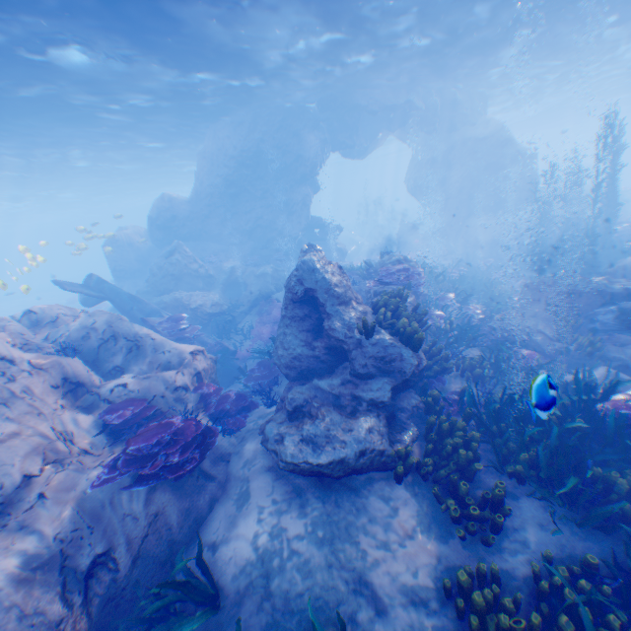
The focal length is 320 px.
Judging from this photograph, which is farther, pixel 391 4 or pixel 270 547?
pixel 391 4

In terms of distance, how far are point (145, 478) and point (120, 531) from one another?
84 cm

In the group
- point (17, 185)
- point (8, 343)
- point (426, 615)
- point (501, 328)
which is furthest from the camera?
point (17, 185)

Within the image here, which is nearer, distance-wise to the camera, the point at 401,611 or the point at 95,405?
the point at 401,611

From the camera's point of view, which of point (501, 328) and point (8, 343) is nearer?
point (8, 343)

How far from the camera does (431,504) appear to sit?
18.5ft

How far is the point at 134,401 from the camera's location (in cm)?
758

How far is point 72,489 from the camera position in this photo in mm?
5605

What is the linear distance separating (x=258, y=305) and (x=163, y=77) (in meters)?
12.2

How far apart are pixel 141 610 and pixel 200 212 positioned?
22.7 m

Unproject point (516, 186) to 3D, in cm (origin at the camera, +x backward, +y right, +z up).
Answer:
(-2469, 1570, 1007)

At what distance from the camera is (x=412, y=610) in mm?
4426

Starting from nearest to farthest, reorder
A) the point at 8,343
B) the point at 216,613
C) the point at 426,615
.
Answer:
the point at 426,615
the point at 216,613
the point at 8,343

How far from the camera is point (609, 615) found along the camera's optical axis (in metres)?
3.77

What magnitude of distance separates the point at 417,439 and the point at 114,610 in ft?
20.6

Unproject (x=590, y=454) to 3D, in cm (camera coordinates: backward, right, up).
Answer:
(-555, 483, -244)

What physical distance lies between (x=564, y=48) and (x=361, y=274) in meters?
20.0

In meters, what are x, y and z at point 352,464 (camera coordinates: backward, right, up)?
(-5.62, 0.66, -2.66)

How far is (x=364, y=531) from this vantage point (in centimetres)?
522

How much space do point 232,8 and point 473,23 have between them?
11.2 m

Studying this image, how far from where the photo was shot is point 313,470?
580 centimetres

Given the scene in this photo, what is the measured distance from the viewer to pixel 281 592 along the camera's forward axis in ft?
15.3

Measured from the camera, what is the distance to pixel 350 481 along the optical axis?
596 centimetres
